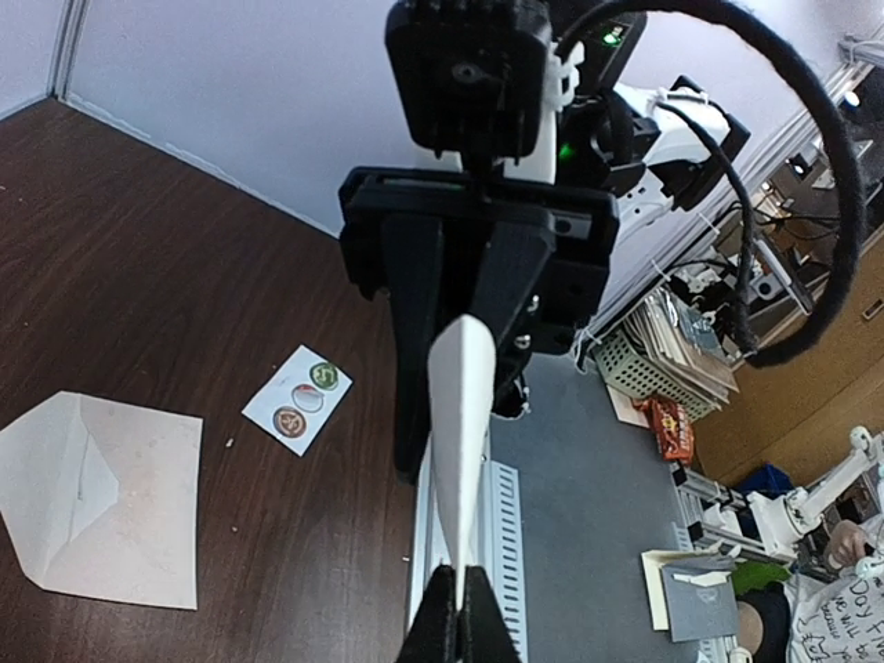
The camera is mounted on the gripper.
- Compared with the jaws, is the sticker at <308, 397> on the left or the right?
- Should be left.
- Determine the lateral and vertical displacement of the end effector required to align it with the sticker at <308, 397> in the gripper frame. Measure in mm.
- Move 147 mm left and 139 mm down.
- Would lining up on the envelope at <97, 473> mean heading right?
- No.
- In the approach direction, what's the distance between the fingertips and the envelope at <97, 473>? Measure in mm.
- 139 mm in the pointing direction.
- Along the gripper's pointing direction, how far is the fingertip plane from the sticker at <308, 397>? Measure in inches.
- About 12.3 in along the axis.
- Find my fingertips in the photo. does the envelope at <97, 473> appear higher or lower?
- In the photo, the envelope at <97, 473> appears higher than the fingertips.
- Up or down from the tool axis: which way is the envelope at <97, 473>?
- It's down in the gripper's frame.
